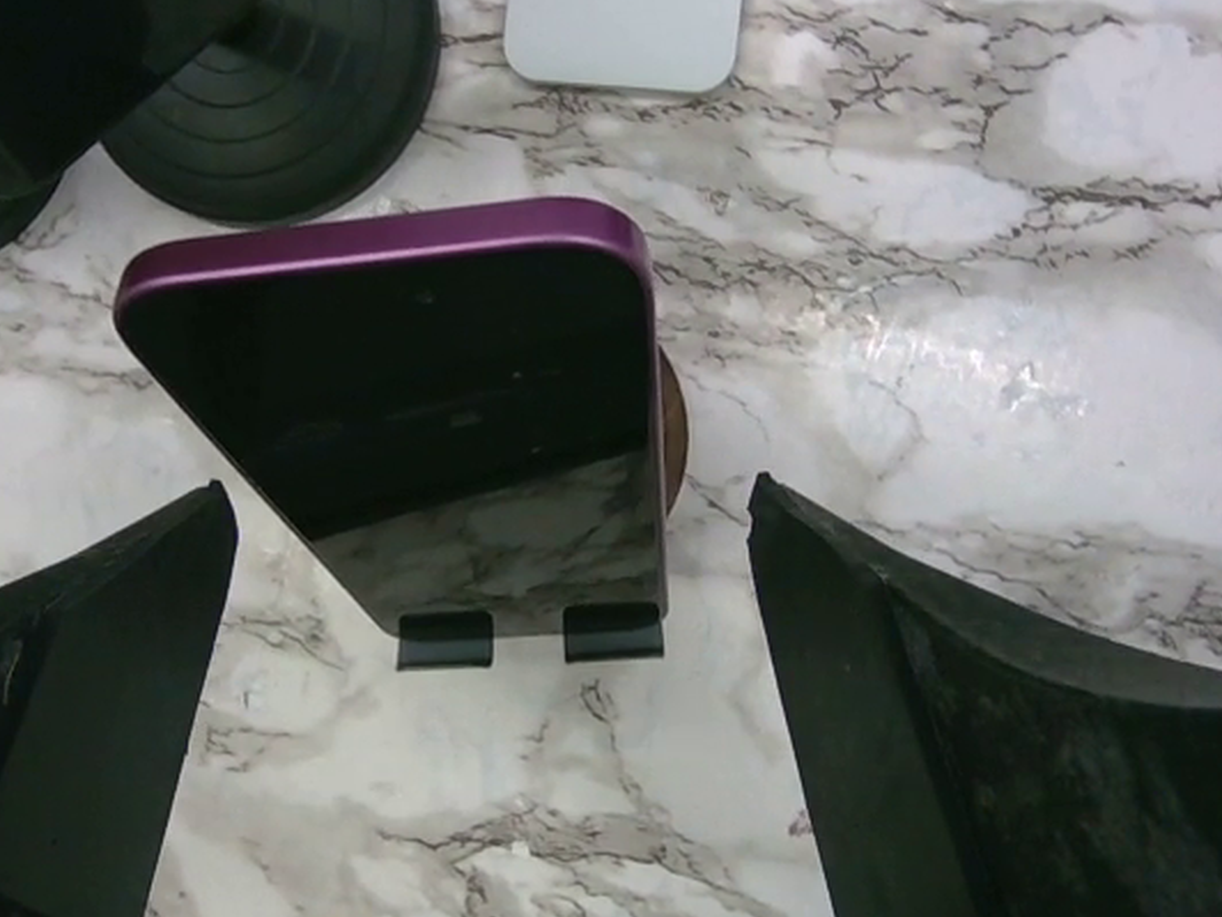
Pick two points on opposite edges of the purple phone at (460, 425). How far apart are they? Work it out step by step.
Actual size ≈ 6.9 cm
Edges: (223, 452), (657, 403)
Apparent size = √((657 - 223)² + (452 - 403)²) = 437 px
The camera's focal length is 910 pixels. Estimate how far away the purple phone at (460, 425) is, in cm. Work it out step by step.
Distance from the camera = focal length × actual size / apparent size = 910 × 6.9 / 437 = 14.4 cm
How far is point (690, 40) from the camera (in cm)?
25.5
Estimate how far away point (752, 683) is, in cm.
26.4
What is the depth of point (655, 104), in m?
0.26
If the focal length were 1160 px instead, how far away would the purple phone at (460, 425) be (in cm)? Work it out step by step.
Distance from the camera = focal length × actual size / apparent size = 1160 × 6.9 / 437 = 18.3 cm
